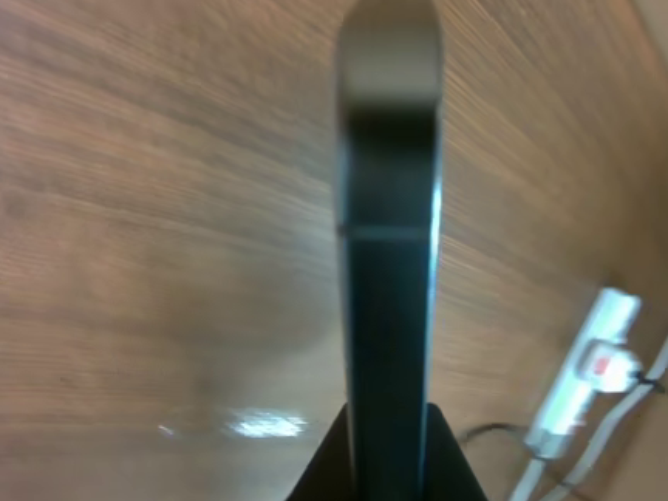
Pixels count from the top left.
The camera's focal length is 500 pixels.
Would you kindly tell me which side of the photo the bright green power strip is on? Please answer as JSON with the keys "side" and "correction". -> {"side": "right", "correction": "The power strip is white, not bright green."}
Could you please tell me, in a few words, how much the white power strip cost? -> Can't tell from the photo.
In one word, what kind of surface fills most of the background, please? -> Wood
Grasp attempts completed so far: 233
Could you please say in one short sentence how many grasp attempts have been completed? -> So far, 233 grasp attempts have been completed.
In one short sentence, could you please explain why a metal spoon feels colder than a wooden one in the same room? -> Metal conducts heat away from your hand faster than wood does.
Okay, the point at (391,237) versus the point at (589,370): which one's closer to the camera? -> the point at (391,237)
